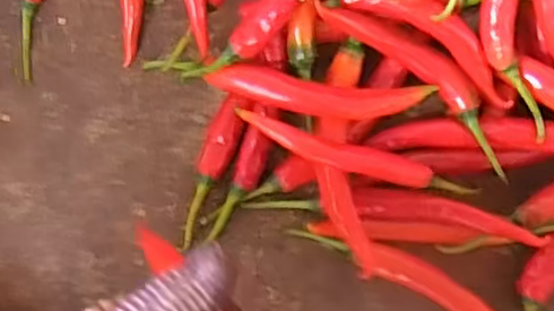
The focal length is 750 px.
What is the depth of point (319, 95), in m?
0.381
